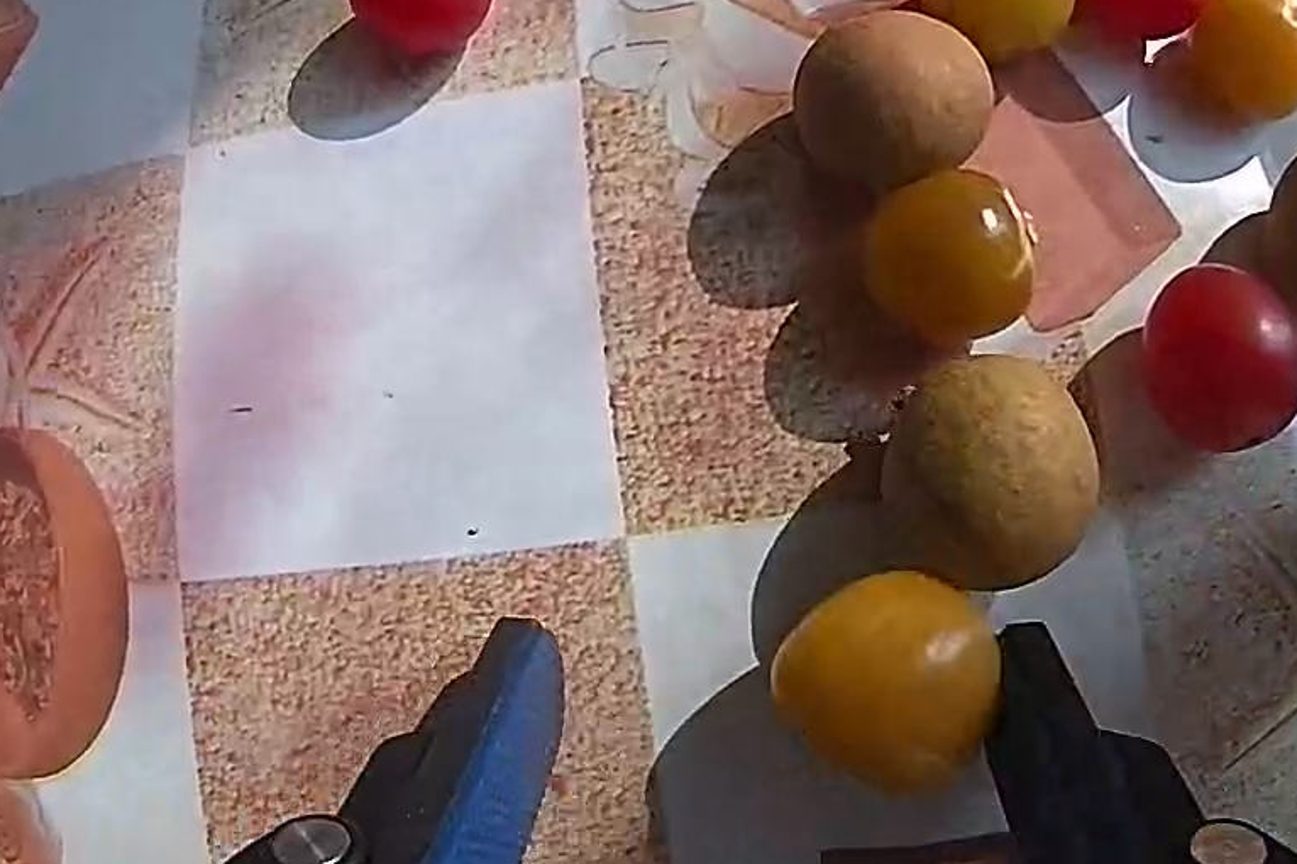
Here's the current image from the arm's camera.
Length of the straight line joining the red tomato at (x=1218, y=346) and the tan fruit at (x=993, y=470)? Looks like 3.5 centimeters.
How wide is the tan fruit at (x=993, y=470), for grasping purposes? Approximately 2.4 centimeters.
